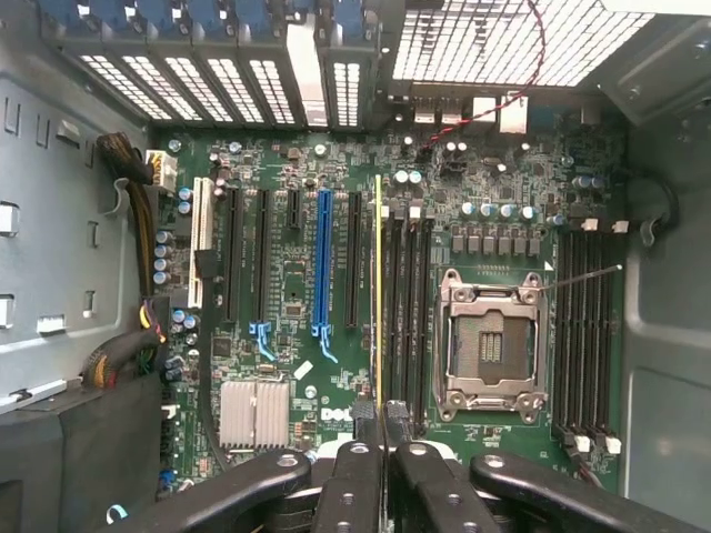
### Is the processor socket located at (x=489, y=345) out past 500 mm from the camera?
No.

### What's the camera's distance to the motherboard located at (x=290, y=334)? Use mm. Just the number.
297

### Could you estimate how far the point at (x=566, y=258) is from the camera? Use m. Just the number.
0.295

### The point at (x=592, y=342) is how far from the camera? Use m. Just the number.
0.294

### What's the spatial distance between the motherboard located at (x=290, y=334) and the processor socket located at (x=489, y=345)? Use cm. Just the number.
13.5

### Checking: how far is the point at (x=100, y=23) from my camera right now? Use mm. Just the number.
189

